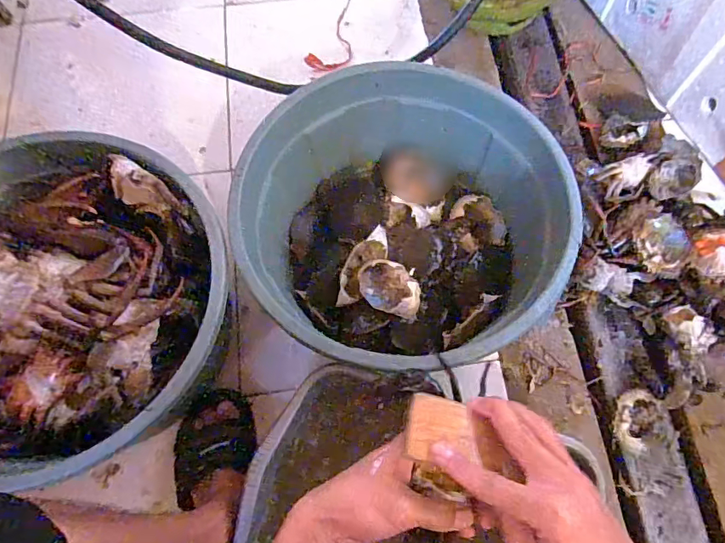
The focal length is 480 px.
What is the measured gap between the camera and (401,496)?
0.333 m

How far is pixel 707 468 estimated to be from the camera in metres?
0.645

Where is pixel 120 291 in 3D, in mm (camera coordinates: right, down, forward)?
(-274, 24, 559)

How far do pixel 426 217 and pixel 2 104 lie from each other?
778mm

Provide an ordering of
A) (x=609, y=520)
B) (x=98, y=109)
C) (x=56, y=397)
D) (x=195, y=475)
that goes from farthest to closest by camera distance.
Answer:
(x=98, y=109) > (x=195, y=475) > (x=56, y=397) > (x=609, y=520)

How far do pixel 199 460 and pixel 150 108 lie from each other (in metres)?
0.631

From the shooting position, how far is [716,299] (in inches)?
25.77

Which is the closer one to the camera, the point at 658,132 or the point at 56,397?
the point at 56,397

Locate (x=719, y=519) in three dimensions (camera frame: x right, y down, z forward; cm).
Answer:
(49.9, 34.7, 62.5)

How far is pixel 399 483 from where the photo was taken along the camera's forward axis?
13.31 inches

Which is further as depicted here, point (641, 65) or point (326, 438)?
point (641, 65)

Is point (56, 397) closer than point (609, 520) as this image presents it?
No

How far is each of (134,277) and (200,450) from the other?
0.256 m

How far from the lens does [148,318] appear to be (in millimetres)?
568

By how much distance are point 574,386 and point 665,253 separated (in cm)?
24.2

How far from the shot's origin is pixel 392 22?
3.146 ft

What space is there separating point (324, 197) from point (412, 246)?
0.168 meters

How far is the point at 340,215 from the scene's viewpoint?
2.414 ft

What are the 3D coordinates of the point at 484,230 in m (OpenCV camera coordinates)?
(0.192, -0.063, 0.737)

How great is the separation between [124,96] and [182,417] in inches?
23.79

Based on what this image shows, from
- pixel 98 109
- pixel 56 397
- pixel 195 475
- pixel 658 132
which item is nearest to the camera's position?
pixel 56 397

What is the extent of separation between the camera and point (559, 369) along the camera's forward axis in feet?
2.309

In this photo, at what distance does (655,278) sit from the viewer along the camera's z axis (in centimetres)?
69.2
